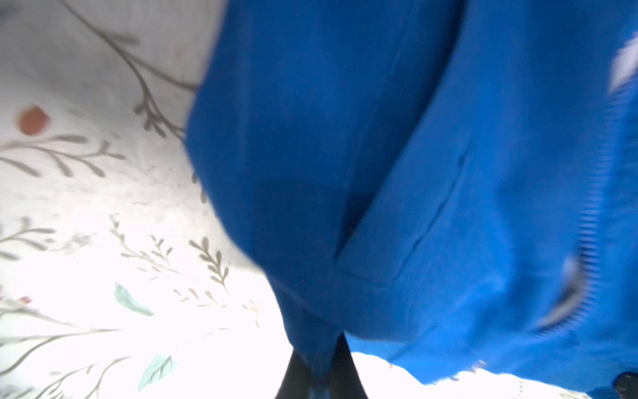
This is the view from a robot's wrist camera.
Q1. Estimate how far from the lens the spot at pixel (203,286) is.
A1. About 4.4 in

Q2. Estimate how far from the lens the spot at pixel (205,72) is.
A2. About 3.3 in

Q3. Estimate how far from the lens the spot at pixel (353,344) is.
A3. About 5.1 in

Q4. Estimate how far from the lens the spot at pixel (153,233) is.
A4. About 3.9 in

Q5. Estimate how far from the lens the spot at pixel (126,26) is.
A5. About 2.9 in

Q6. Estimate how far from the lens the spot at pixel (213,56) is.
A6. About 3.2 in

